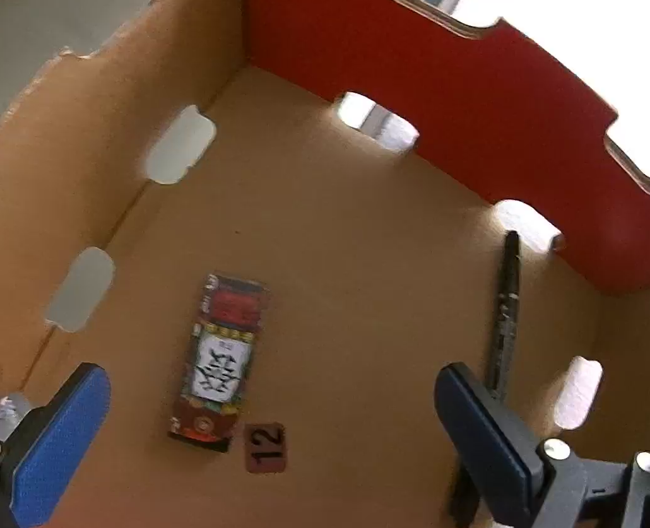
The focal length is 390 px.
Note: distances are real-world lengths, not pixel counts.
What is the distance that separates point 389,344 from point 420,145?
0.089 m

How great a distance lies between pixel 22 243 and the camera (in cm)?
9.5

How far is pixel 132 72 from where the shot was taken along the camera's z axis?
0.337 ft

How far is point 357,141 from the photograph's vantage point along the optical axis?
0.568 ft

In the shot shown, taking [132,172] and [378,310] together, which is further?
[378,310]

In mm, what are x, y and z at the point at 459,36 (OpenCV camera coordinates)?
(46, -73, 106)

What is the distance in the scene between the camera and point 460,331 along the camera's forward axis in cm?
16.4

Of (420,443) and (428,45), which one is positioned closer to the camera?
(428,45)

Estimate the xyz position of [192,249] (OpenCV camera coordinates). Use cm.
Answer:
(-5.4, -0.6, 15.2)

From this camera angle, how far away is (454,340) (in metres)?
0.162

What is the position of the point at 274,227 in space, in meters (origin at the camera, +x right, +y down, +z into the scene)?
(-0.021, -0.015, 0.159)

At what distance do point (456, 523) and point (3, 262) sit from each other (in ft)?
0.687

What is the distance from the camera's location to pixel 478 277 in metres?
0.170

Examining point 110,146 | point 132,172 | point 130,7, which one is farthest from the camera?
point 130,7

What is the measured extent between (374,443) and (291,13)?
0.175m

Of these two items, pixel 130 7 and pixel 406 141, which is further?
pixel 130 7

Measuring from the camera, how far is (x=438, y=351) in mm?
160

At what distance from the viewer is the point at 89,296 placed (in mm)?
140

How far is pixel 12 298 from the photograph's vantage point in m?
0.100

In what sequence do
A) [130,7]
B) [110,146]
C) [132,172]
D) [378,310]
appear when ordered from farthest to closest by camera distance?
[130,7] > [378,310] > [132,172] > [110,146]

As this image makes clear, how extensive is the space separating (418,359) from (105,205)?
142 mm

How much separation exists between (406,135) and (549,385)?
14.3 cm

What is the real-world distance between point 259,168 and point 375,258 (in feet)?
0.205
